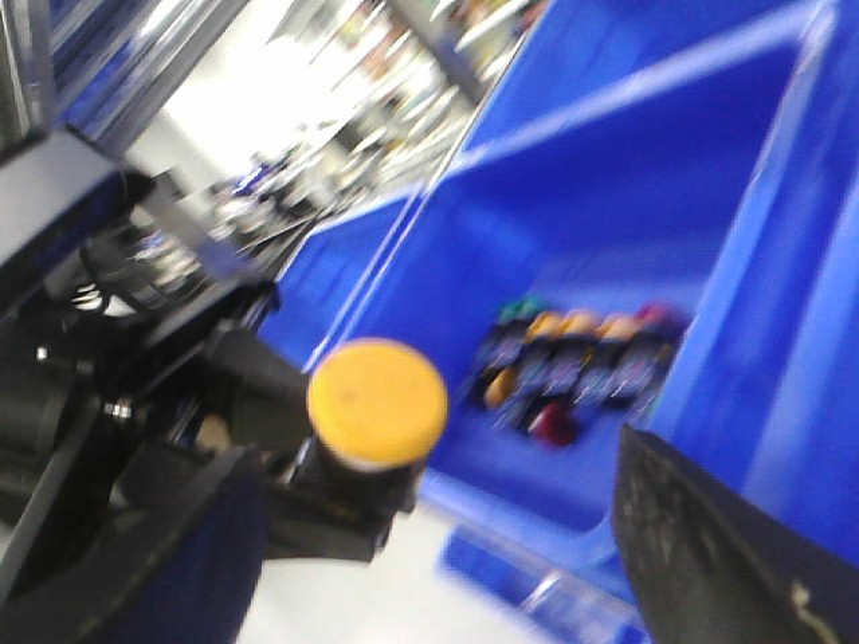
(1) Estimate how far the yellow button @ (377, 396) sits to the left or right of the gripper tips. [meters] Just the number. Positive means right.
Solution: -0.015
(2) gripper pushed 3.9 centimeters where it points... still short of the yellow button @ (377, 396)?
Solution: yes
